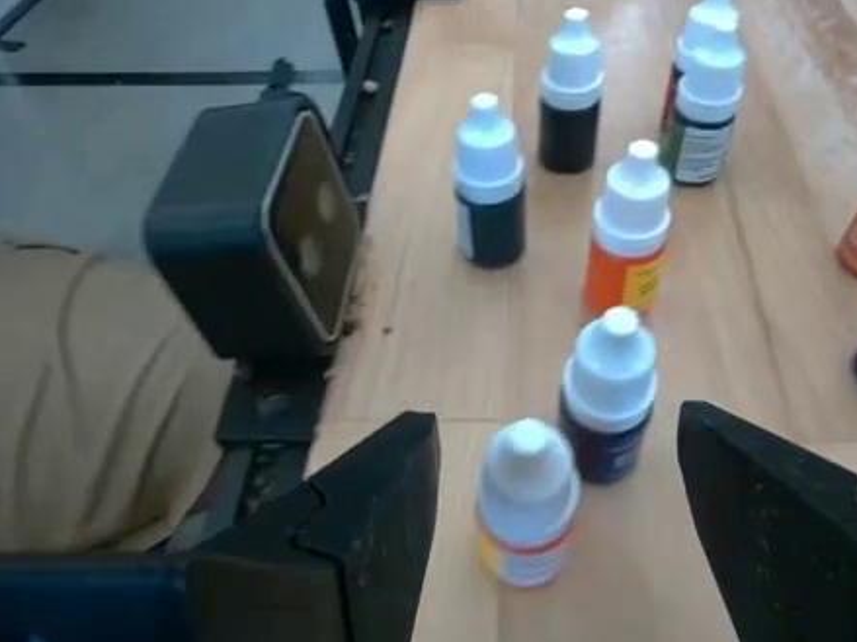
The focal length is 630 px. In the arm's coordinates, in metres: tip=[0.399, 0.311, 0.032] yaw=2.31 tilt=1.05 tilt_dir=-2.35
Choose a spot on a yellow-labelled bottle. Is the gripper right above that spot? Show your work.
Yellow-labelled bottle: pixel (528, 504)
Where the gripper would land: (564, 510)
Gap right in the image ≈ -0.006 m
Gap up in the image ≈ -0.014 m
Image right, in the arm's axes = (cos(yaw), sin(yaw)) = (cos(2.31), sin(2.31)) = (-0.674, 0.739)
Image up, in the arm's axes = (-sin(yaw), cos(yaw)) = (-0.739, -0.674)
Move = gap right × image right + gap up × image up = -0.006 × (-0.674, 0.739) + (-0.014) × (-0.739, -0.674) = (0.014, 0.005) m
New position = tip + move = (0.399, 0.311) + (0.014, 0.005) = (0.413, 0.316) m
Distance to move = √(0.014² + 0.005²) = 0.015 m
Lined up (within 0.02 m)? 0.015 < 0.02, so yes
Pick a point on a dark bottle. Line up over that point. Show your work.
Dark bottle: pixel (612, 397)
Where the gripper would land: (564, 510)
Gap right in the image ≈ 0.010 m
Gap up in the image ≈ 0.007 m
Image right, in the arm's axes = (cos(yaw), sin(yaw)) = (cos(2.31), sin(2.31)) = (-0.674, 0.739)
Image up, in the arm's axes = (-sin(yaw), cos(yaw)) = (-0.739, -0.674)
Move = gap right × image right + gap up × image up = 0.010 × (-0.674, 0.739) + 0.007 × (-0.739, -0.674) = (-0.012, 0.003) m
New position = tip + move = (0.399, 0.311) + (-0.012, 0.003) = (0.387, 0.314) m
Distance to move = √((-0.012)² + 0.003²) = 0.012 m
Lined up already (within 0.02 m)? 0.012 < 0.02, so yes
